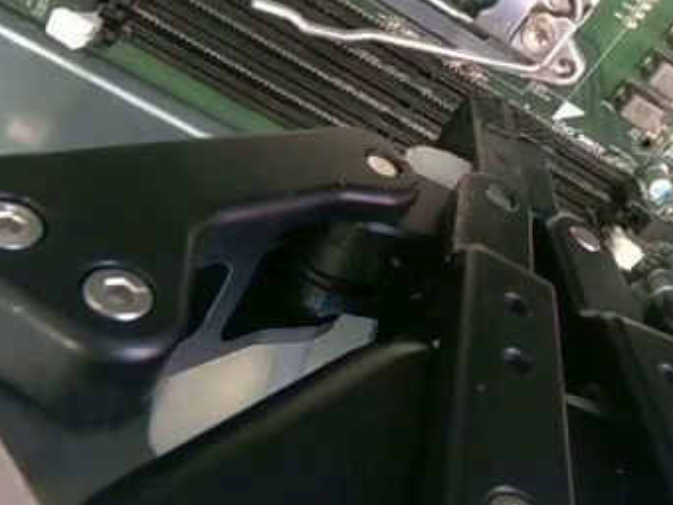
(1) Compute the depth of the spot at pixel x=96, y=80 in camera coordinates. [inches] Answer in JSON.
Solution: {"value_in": 8}
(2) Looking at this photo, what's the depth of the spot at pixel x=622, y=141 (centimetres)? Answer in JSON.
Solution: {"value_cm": 20}
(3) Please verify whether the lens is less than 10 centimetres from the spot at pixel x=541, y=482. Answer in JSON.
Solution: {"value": true}
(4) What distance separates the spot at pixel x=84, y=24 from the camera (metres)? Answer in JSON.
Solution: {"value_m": 0.18}
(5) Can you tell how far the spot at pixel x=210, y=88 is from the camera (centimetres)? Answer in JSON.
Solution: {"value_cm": 21}
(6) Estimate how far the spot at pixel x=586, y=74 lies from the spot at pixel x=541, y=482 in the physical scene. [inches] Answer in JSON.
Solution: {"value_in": 6}
